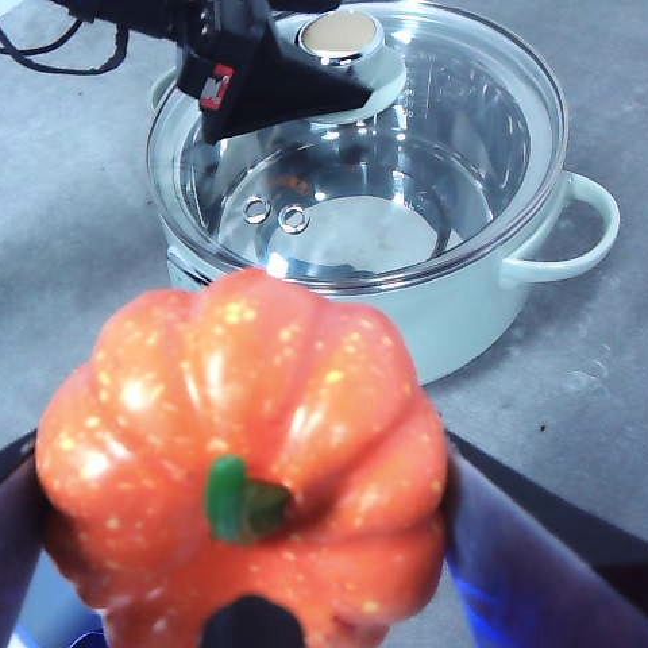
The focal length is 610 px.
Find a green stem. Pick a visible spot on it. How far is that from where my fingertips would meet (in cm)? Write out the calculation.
Where the fingertips would meet: at (242, 439), depth ≈ 13.4 cm
Green stem: at (246, 509), depth ≈ 9.2 cm
Forward = object depth − fingertip depth = 9.2 − 13.4 = -4.2 cm
Right of the fingertips ≈ 0.1 cm
Down from the fingertips ≈ 0.2 cm
Distance = √(forward² + right² + down²) = √((-4.2)² + 0.1² + 0.2²) = 4.2 cm
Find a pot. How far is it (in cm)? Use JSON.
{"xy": [413, 209], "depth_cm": 47.6}
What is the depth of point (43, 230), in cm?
55.7
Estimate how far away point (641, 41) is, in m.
0.56
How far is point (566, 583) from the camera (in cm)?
8.9
